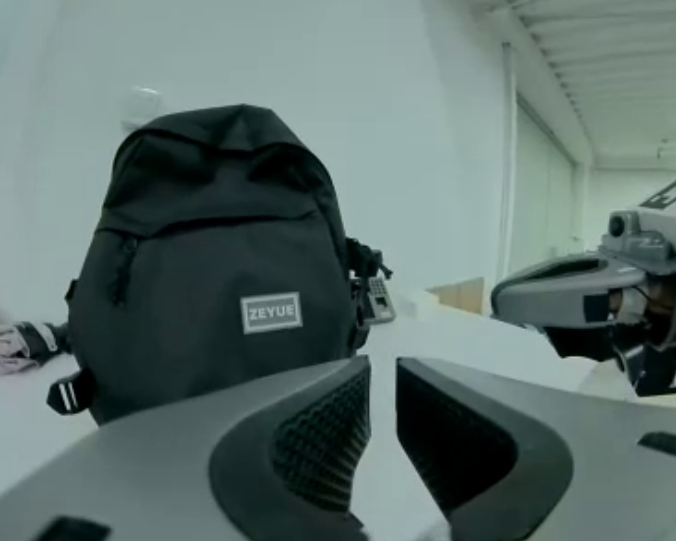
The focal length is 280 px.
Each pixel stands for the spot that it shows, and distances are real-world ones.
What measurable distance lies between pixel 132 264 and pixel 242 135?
180 millimetres

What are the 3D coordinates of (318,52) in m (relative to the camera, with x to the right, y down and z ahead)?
(-0.083, -0.688, 0.731)

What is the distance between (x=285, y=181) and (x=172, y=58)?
0.596 m

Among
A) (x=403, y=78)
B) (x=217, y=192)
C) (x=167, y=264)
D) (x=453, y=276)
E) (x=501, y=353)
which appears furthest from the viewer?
(x=453, y=276)

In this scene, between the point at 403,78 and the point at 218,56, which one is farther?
the point at 403,78

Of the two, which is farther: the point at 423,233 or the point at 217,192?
the point at 423,233

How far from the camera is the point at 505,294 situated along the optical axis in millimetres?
174

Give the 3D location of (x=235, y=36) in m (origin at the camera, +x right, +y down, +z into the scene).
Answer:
(-0.303, -0.619, 0.588)

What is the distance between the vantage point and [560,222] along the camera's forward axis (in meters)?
3.304

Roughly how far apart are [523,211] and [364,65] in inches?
86.90

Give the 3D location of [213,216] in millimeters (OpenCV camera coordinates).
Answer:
(-118, -48, 252)

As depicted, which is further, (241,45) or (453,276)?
(453,276)

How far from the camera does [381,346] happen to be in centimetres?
59.6

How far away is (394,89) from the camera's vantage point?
3.062 ft

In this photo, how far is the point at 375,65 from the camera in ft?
2.822

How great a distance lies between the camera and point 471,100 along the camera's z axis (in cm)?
125.8

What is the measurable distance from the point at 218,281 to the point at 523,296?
23.5 cm

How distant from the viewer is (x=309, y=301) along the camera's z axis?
257mm

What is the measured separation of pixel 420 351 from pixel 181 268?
493mm

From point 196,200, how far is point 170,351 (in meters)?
0.138

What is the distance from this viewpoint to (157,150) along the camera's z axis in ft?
0.766

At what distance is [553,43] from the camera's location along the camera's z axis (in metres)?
1.387

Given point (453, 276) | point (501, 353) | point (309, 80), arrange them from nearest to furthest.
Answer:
1. point (501, 353)
2. point (309, 80)
3. point (453, 276)
